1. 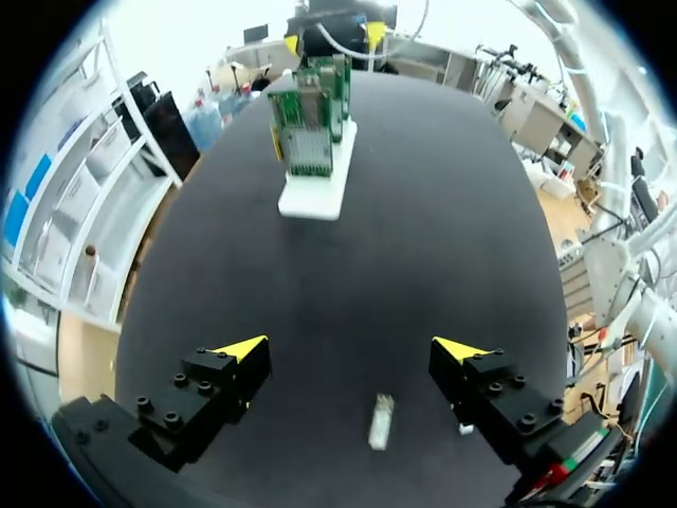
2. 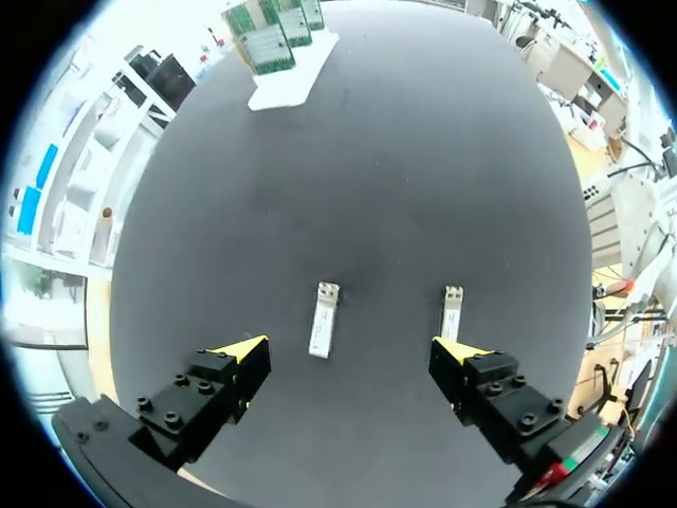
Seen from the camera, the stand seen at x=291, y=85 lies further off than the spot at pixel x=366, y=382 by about 0.072 m.
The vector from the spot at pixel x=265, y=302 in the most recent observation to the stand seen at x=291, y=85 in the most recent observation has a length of 0.270 m.
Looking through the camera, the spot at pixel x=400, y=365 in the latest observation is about 0.149 m away.
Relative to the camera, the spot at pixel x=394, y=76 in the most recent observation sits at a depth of 0.213 m.
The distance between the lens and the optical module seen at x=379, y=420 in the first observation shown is 0.170 m.
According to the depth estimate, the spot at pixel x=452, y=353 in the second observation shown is 0.083 m from the camera.
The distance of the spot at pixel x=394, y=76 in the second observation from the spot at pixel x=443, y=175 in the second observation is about 0.168 m.
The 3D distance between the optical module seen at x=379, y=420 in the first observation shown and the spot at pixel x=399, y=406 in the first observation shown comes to 0.024 m.
